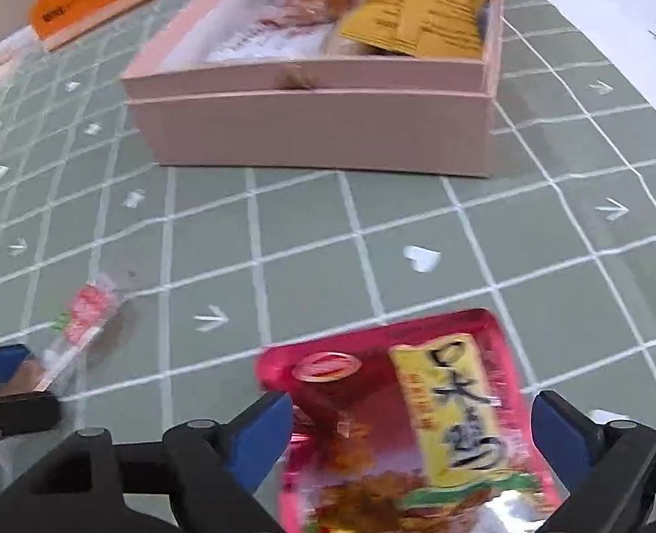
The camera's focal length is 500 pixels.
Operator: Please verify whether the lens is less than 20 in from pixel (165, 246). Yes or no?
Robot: yes
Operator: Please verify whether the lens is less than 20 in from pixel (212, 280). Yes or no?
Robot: yes
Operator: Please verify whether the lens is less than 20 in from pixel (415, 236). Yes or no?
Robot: yes
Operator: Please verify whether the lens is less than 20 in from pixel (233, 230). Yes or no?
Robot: yes
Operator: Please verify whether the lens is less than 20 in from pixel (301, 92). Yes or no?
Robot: yes
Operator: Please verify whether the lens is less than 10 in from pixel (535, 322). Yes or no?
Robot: yes
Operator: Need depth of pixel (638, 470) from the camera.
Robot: Roughly 2.5 in.
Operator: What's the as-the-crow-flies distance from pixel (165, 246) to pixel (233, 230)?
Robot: ~1.6 in
